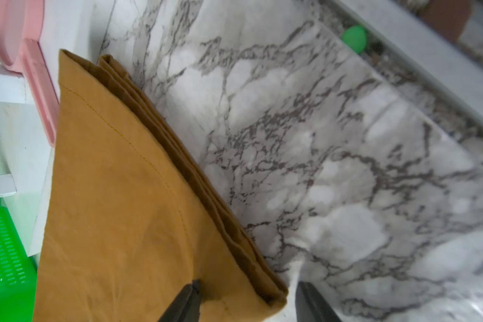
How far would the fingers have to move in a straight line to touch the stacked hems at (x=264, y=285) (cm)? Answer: 0.9
